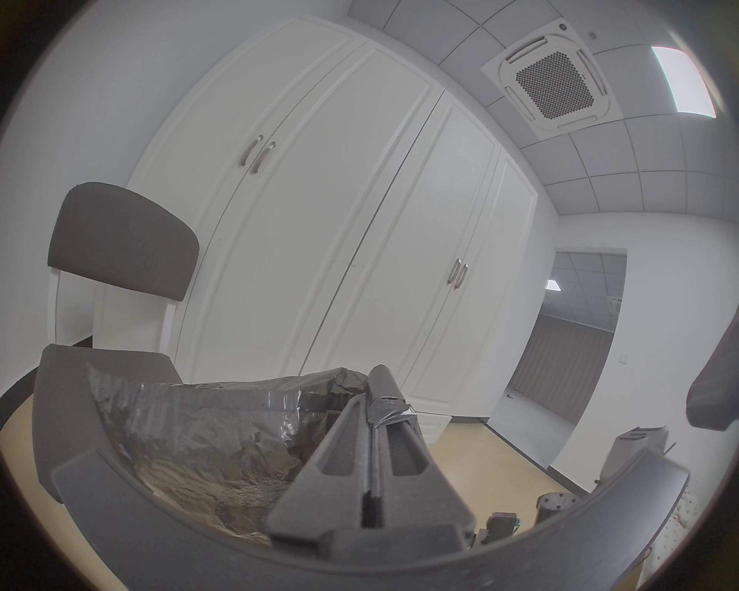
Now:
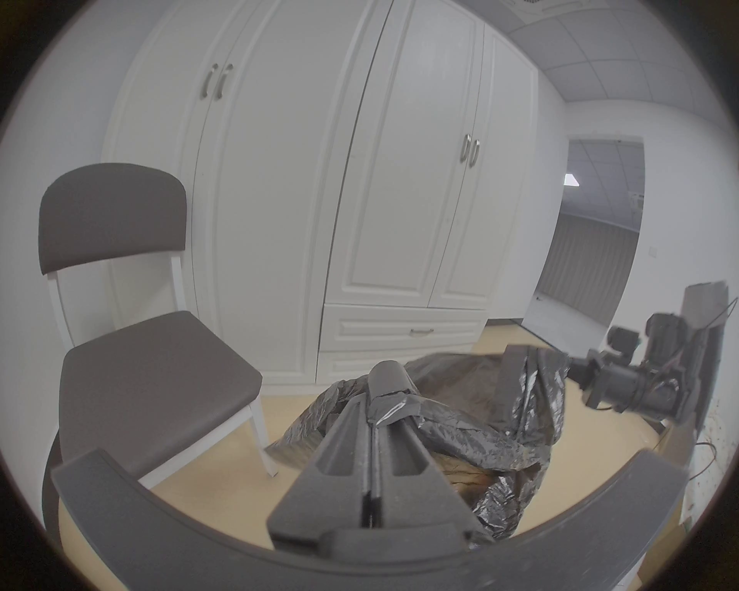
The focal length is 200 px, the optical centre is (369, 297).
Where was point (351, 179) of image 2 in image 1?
[346, 287]
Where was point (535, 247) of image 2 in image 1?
[509, 351]
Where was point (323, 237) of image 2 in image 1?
[308, 331]
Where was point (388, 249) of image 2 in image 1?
[364, 353]
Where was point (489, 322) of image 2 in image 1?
[453, 420]
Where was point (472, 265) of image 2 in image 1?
[439, 375]
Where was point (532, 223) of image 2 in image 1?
[508, 329]
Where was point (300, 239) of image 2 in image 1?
[287, 328]
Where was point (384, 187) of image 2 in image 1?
[373, 299]
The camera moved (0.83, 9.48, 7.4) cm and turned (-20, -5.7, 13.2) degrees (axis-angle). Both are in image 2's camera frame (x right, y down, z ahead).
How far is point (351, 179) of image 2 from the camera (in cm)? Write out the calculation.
Match in image 1: (346, 287)
Lens distortion: too large to triangulate
Estimated depth ≈ 49.7 cm
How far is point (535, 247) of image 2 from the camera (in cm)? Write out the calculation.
Match in image 1: (509, 351)
Lens distortion: too large to triangulate
Estimated depth ≈ 169.8 cm
